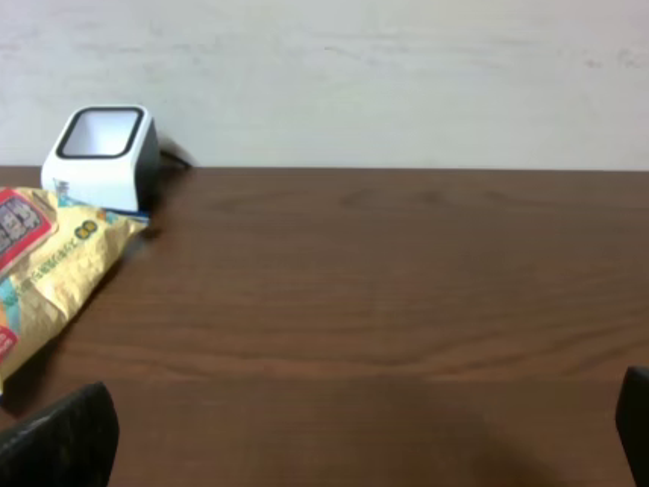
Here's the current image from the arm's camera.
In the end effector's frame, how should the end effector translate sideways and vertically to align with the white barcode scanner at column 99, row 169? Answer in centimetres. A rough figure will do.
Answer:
Left 24cm; down 5cm
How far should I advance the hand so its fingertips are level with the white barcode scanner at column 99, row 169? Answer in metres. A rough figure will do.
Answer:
Around 0.36m
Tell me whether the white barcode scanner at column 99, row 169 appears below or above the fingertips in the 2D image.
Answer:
Above
